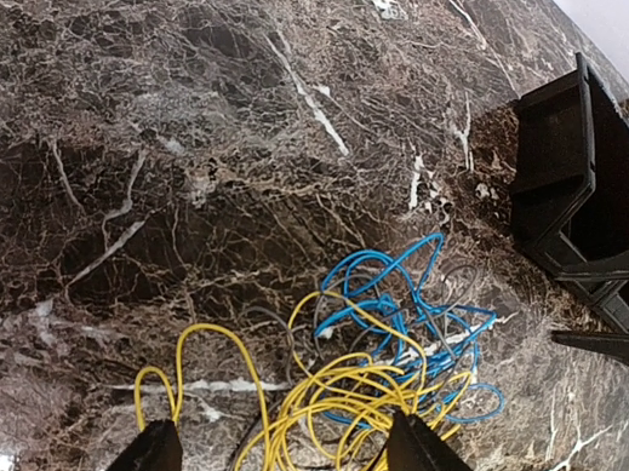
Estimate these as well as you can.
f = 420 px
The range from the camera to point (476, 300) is 27.4 centimeters.
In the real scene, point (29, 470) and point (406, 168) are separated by 26.7 centimeters, point to point.
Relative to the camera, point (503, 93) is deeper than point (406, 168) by 8.1 centimeters.
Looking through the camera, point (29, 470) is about 13.2 centimeters away.
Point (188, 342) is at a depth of 17.9 centimeters.
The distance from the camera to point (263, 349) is 19.6 centimeters.
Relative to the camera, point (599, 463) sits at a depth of 35.8 centimeters.
